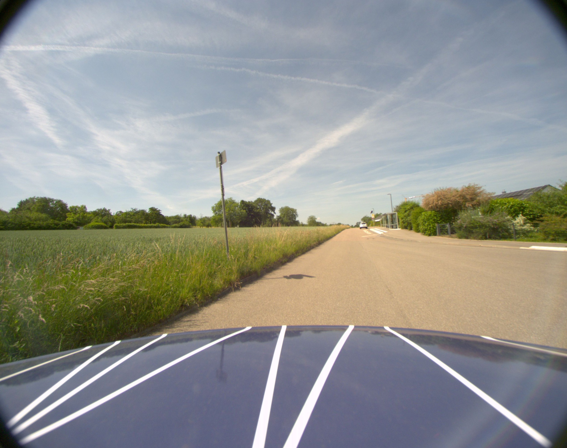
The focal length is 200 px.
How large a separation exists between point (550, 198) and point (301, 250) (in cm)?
1877

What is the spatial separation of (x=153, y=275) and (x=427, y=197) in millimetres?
22207

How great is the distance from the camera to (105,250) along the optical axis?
17.9 ft

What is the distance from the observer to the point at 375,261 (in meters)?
8.75

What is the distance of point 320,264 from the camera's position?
27.6ft

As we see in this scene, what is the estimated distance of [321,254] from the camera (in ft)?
37.7

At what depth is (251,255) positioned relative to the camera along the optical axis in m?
7.02

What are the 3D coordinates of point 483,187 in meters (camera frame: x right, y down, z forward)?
(16.71, -3.29, 16.73)

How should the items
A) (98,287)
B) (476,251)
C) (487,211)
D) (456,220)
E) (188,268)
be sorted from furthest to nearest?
(456,220) → (487,211) → (476,251) → (188,268) → (98,287)

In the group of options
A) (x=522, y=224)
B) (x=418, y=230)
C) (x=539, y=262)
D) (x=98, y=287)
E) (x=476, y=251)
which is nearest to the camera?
(x=98, y=287)

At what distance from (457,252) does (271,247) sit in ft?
34.3

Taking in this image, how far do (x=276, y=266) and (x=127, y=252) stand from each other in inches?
181

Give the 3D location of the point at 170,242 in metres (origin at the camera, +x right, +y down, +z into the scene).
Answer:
(-4.58, 0.65, 7.96)

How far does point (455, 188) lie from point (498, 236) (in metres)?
5.47

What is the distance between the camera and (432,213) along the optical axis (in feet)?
60.4

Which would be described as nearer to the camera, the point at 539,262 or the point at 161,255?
the point at 161,255

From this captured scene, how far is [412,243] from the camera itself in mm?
16534

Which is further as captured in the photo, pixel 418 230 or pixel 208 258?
pixel 418 230

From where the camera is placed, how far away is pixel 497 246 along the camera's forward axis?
1236cm

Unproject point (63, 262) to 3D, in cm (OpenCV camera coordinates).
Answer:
(-498, 82, 448)

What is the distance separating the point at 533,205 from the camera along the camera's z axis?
1461 cm

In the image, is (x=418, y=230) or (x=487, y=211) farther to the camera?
(x=418, y=230)

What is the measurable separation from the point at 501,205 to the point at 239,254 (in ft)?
75.8
